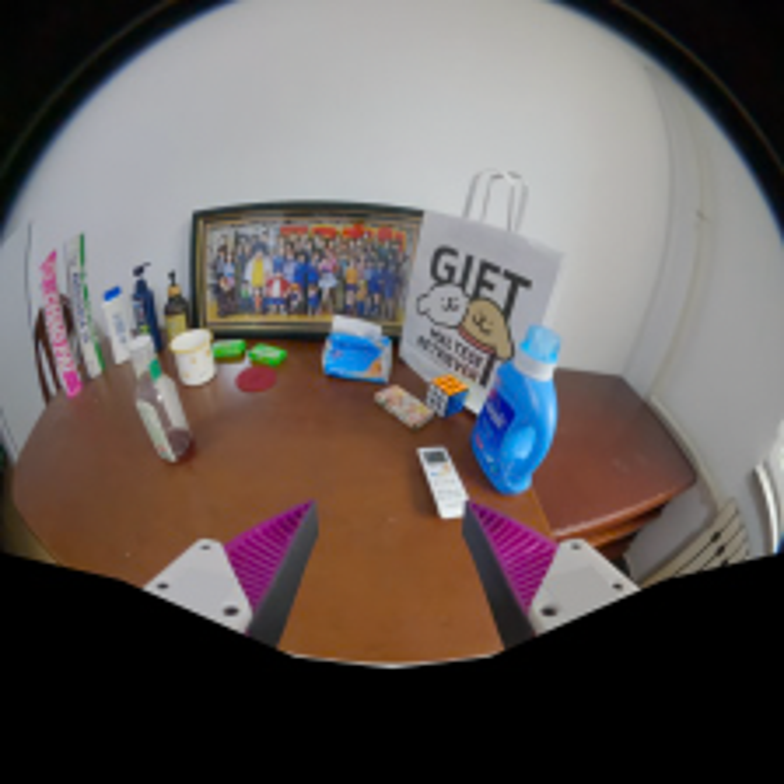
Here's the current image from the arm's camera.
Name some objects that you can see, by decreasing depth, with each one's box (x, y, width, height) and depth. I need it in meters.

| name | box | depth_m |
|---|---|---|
| framed group photo | [192, 203, 232, 133] | 0.646 |
| green packet | [214, 340, 31, 20] | 0.638 |
| green packet | [248, 343, 39, 21] | 0.627 |
| blue tissue pack | [322, 332, 70, 53] | 0.616 |
| red round coaster | [234, 368, 42, 24] | 0.582 |
| dark blue pump bottle | [133, 262, 28, 92] | 0.543 |
| rubik's cube | [427, 374, 42, 42] | 0.542 |
| white gift bag | [399, 168, 161, 245] | 0.508 |
| white cup | [168, 329, 49, 56] | 0.503 |
| white remote control | [416, 448, 53, 70] | 0.401 |
| blue detergent bottle | [472, 326, 88, 168] | 0.393 |
| clear glass bottle | [130, 332, 62, 130] | 0.326 |

